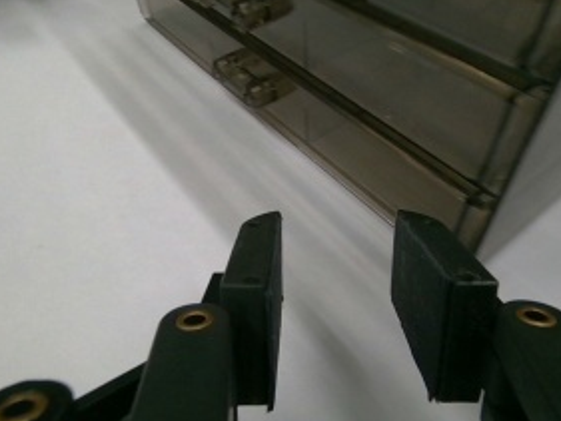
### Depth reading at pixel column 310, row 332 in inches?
around 5.2 inches

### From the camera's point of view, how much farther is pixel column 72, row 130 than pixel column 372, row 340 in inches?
around 3.0 inches

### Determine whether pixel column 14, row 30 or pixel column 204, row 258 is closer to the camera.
pixel column 204, row 258

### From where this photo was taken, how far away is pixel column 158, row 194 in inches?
around 6.9 inches

